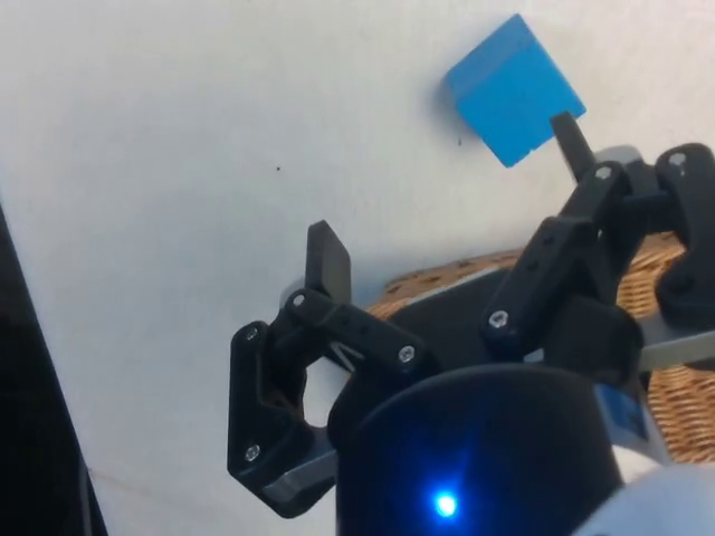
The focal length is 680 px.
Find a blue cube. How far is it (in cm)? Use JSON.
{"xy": [516, 91], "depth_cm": 34.2}
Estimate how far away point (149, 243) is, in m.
0.46
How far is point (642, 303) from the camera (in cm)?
46.0
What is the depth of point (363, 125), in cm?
41.1
